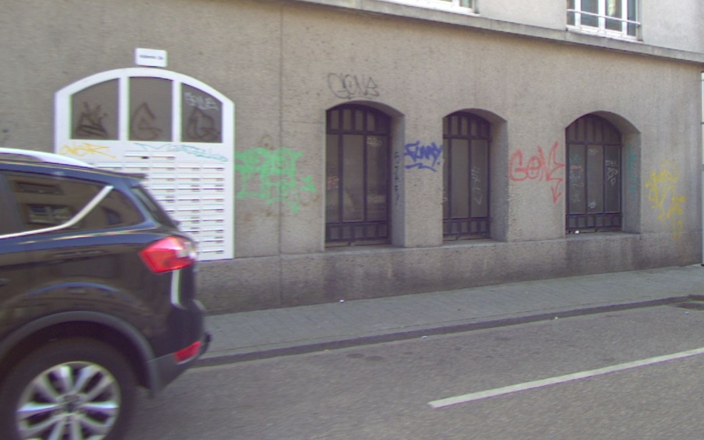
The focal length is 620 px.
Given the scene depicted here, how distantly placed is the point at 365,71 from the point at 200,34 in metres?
2.04

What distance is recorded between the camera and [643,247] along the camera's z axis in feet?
32.9

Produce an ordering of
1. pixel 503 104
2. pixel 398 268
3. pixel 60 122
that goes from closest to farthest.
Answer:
pixel 60 122
pixel 398 268
pixel 503 104

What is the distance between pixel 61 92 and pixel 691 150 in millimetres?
9869

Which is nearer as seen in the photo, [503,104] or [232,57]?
[232,57]

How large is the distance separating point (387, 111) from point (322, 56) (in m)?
1.19

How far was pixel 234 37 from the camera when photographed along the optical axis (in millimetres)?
6846

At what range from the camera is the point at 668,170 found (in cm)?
1024

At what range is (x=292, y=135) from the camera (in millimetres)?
7244

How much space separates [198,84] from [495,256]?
455 centimetres

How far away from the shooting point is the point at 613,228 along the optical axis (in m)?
10.00

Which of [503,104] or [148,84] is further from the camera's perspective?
[503,104]

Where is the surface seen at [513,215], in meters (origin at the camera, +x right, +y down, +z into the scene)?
(2.33, -0.05, 8.77)

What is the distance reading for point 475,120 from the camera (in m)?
8.98

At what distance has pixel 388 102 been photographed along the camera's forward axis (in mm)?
7751

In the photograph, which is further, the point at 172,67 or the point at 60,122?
the point at 172,67

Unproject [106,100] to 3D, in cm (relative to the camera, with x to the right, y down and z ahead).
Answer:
(-248, -117, 636)

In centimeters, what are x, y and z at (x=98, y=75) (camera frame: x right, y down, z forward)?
(-255, -140, 630)

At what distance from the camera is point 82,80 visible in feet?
20.5

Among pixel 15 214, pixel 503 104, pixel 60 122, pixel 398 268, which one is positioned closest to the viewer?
pixel 15 214

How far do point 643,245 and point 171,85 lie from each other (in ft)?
25.6

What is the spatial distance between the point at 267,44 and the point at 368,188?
2.94 meters

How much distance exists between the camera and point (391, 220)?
8134mm
